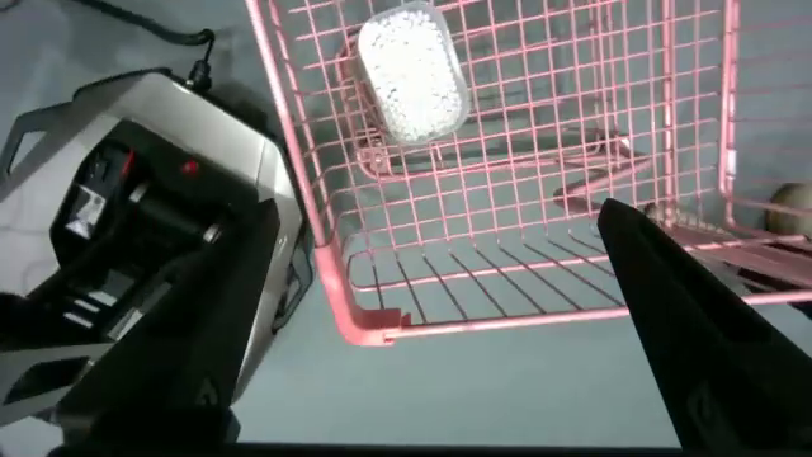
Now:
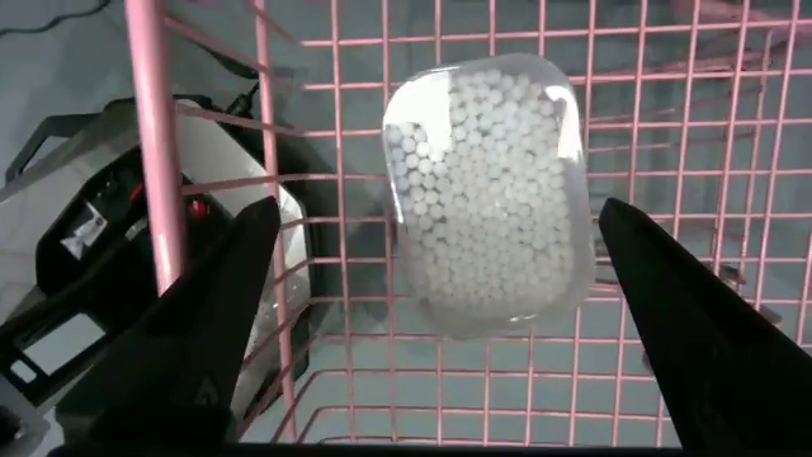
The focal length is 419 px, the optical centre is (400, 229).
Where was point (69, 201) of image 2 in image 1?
[67, 188]
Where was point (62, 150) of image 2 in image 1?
[47, 141]
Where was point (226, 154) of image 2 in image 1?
[201, 115]
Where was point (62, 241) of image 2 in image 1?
[68, 226]
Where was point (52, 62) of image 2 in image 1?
out of view
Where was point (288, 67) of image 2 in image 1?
[223, 29]
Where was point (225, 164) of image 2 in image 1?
[202, 124]
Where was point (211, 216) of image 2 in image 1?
[201, 172]
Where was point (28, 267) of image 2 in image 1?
[46, 247]
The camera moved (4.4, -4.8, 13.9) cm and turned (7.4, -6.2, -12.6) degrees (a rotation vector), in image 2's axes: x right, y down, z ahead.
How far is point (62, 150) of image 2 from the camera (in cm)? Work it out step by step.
In image 1: (47, 141)
Lens distortion: small
Corrected for the turn = (47, 141) rotated by (-7.4, 6.2, 12.6) degrees = (145, 138)
Disparity in x = 145 - 62 = 83 px
Pixels from centre = 145 - 400 = -255 px
Depth = (focal length * move right - pixels from centre * move ahead) / disparity = (419 * 4.4 - (-255) * 13.9) / 83 = (1843.6 - (-3544.5)) / 83 = 5388.1 / 83 = 64.9 cm
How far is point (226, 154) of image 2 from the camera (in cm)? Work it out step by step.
In image 1: (201, 115)
Lens distortion: small
Corrected for the turn = (201, 115) rotated by (-7.4, 6.2, 12.6) degrees = (280, 142)
Disparity in x = 280 - 226 = 54 px
Pixels from centre = 280 - 400 = -120 px
Depth = (focal length * move right - pixels from centre * move ahead) / disparity = (419 * 4.4 - (-120) * 13.9) / 54 = (1843.6 - (-1668)) / 54 = 3511.6 / 54 = 65.0 cm
